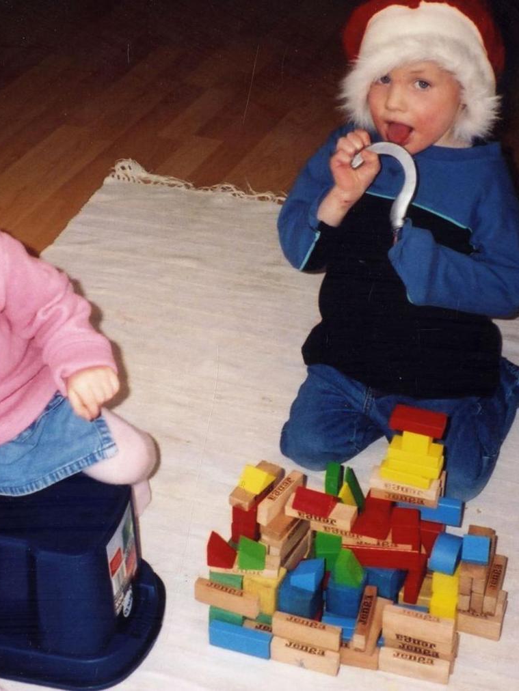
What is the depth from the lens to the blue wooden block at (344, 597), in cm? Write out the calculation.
Edge pixels: (323, 594), (361, 602)
Actual size across the line of sight ≈ 4.4 cm
Apparent size = sqrt((361 - 323)^2 + (602 - 594)^2) = 39 px
Focal length ≈ 1090 px
Distance = focal length * actual size / apparent size = 1090 * 4.4 / 39 = 123.0 cm
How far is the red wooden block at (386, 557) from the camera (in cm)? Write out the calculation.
Edge pixels: (353, 554), (426, 558)
Actual size across the line of sight ≈ 8.4 cm
Apparent size = sqrt((426 - 353)^2 + (558 - 554)^2) = 73 px
Distance = focal length * actual size / apparent size = 1090 * 8.4 / 73 = 125.4 cm
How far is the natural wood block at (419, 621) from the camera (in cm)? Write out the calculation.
Edge pixels: (381, 620), (455, 627)
Actual size across the line of sight ≈ 8.2 cm
Apparent size = sqrt((455 - 381)^2 + (627 - 620)^2) = 74 px
Distance = focal length * actual size / apparent size = 1090 * 8.2 / 74 = 120.8 cm
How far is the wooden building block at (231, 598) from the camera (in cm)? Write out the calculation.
Edge pixels: (194, 587), (260, 609)
Actual size across the line of sight ≈ 8.1 cm
Apparent size = sqrt((260 - 194)^2 + (609 - 587)^2) = 70 px
Distance = focal length * actual size / apparent size = 1090 * 8.1 / 70 = 126.1 cm
